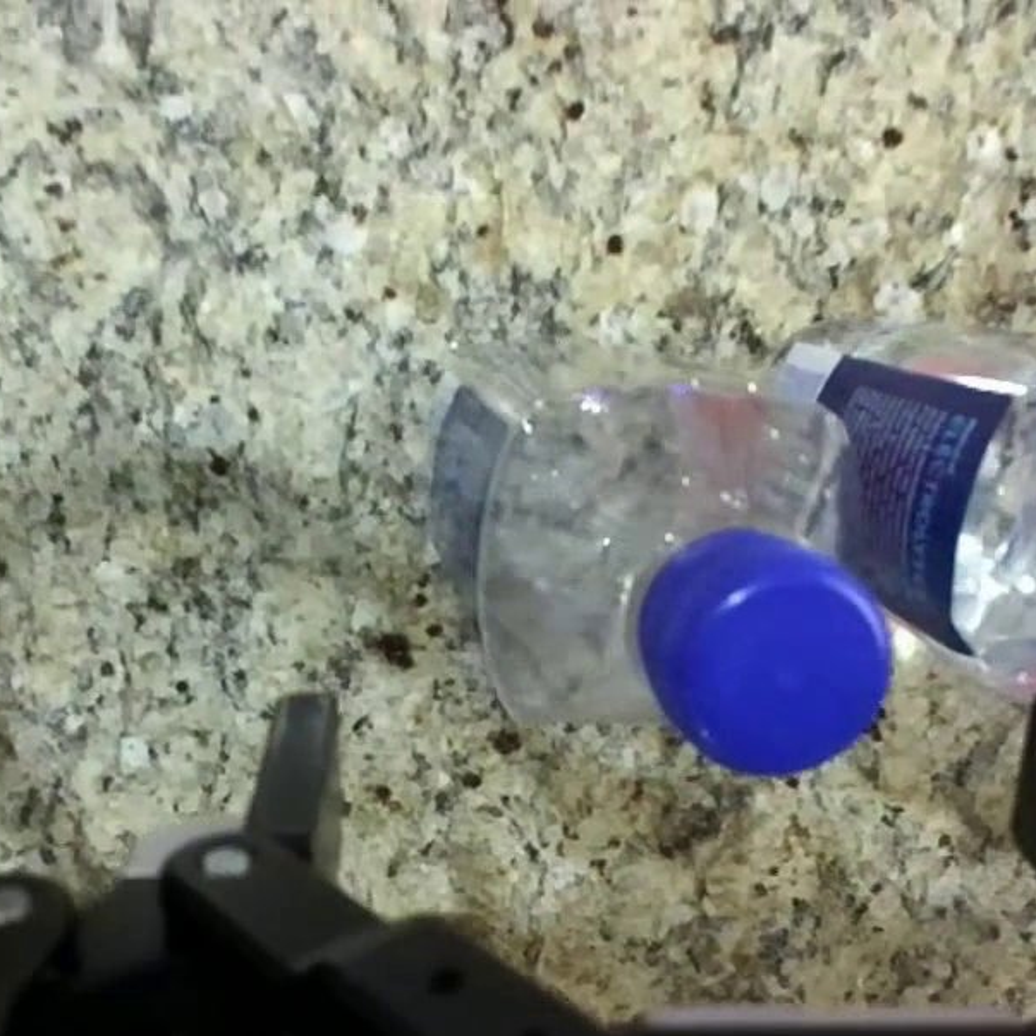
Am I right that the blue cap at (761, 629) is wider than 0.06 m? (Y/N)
N
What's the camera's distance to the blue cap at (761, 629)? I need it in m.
approx. 0.161 m
